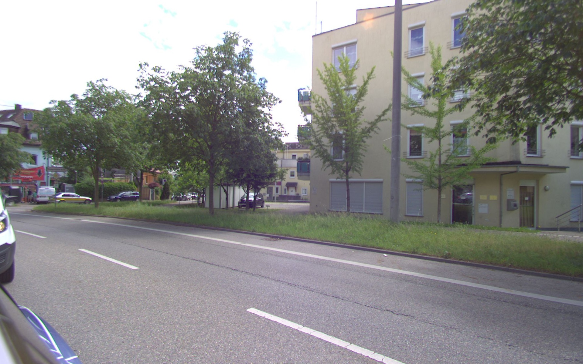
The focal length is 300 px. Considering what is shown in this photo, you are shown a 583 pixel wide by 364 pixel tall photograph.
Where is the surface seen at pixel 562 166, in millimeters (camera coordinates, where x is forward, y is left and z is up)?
(15560, -14172, 746)

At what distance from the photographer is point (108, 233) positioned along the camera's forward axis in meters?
10.7

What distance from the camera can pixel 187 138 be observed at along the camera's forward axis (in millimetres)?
15750

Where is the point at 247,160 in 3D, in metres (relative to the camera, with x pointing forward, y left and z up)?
(13.43, 1.73, 0.89)

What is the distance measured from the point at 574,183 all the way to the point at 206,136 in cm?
1866

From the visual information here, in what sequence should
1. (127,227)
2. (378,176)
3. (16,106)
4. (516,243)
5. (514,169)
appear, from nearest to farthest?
1. (516,243)
2. (127,227)
3. (514,169)
4. (378,176)
5. (16,106)

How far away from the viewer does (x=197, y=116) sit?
40.3 ft

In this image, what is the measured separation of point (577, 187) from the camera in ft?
52.3

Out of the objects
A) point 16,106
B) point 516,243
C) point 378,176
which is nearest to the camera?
point 516,243

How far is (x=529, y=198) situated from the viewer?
50.8 feet

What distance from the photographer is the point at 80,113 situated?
20.3m

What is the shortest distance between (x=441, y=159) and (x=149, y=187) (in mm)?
45166

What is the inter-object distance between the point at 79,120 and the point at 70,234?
10.4 meters

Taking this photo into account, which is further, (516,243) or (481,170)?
(481,170)

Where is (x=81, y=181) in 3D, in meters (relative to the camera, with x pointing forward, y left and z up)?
(40.24, 27.31, -0.02)

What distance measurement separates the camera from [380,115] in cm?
1693

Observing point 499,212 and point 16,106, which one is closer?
point 499,212

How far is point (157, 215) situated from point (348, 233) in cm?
1074

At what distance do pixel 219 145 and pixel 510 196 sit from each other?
574 inches

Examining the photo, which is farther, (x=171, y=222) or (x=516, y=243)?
(x=171, y=222)

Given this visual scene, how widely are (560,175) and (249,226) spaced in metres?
16.2

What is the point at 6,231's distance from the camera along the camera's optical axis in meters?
4.58

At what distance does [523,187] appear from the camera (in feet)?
51.3
